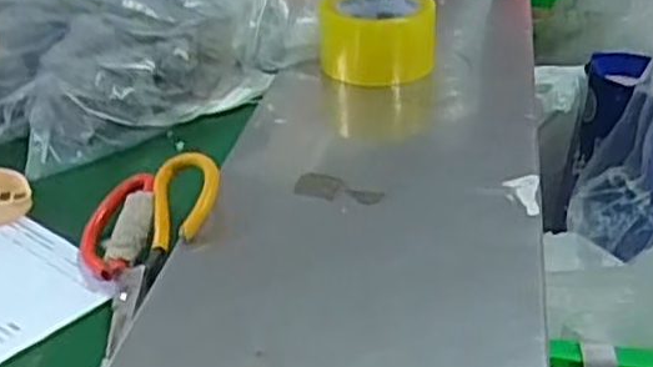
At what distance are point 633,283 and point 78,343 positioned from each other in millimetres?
417

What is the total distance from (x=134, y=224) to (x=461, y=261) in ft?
0.721

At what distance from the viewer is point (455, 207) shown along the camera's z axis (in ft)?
1.876

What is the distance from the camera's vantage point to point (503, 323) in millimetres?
478

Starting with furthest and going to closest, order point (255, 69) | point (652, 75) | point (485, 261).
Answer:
point (652, 75), point (255, 69), point (485, 261)

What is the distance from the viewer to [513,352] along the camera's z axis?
0.458m

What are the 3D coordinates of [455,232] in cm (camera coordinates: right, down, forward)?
(8.6, 3.3, 55.1)

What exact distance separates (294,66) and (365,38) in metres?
0.090

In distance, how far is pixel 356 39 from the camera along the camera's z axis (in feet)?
2.418

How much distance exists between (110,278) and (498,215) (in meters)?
0.263

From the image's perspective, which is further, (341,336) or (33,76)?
(33,76)

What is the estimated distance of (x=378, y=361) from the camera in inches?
18.10

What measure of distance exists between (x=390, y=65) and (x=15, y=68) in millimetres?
320

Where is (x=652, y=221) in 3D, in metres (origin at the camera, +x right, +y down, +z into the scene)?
(0.370, 0.043, 0.918)

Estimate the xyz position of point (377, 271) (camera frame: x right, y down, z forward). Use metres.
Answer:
(0.033, 0.056, 0.524)

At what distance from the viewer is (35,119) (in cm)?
70.8

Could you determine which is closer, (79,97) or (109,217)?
(109,217)

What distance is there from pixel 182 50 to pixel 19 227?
0.215m

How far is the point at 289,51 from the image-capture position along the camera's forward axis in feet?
2.641

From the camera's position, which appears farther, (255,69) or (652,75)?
(652,75)

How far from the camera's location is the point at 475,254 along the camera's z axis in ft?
1.752

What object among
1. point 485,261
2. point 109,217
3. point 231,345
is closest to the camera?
point 231,345

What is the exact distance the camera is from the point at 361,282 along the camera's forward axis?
0.517 m
